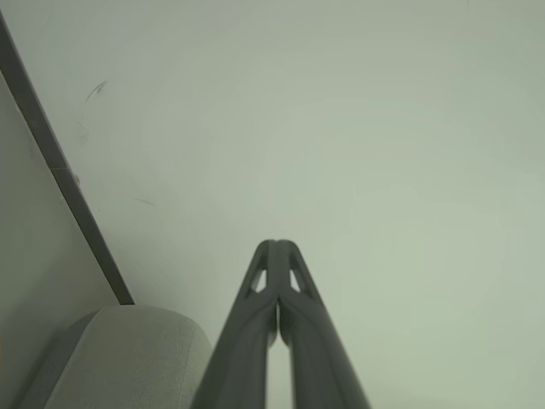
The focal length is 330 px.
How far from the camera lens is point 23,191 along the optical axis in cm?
70.6

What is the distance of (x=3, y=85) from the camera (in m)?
0.672

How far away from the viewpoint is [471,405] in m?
1.030

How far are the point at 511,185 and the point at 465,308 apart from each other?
381 mm

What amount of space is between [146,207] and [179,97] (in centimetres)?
28.5

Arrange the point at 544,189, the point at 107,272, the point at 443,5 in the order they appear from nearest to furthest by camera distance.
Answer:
the point at 443,5, the point at 544,189, the point at 107,272

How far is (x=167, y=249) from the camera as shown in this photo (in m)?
0.867

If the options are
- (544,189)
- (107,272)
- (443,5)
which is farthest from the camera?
(107,272)

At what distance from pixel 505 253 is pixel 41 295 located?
3.842 ft

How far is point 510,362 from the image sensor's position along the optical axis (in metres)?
0.955

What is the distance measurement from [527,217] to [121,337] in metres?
1.025

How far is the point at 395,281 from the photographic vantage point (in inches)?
35.45

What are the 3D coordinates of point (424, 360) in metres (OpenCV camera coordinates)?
(0.492, 0.504, 0.994)

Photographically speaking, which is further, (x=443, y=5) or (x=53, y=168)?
(x=53, y=168)

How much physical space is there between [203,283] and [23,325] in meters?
0.417

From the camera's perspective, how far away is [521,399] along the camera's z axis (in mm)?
1012

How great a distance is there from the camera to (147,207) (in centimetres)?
81.0

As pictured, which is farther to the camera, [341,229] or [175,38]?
[341,229]

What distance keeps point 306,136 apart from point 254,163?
0.132 metres

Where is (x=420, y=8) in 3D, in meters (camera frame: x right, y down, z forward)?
(0.277, -0.367, 0.611)

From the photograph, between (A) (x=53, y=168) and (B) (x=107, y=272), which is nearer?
(A) (x=53, y=168)

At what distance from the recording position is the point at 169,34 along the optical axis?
2.092ft

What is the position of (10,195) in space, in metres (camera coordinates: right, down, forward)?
(-0.542, -0.020, 0.673)
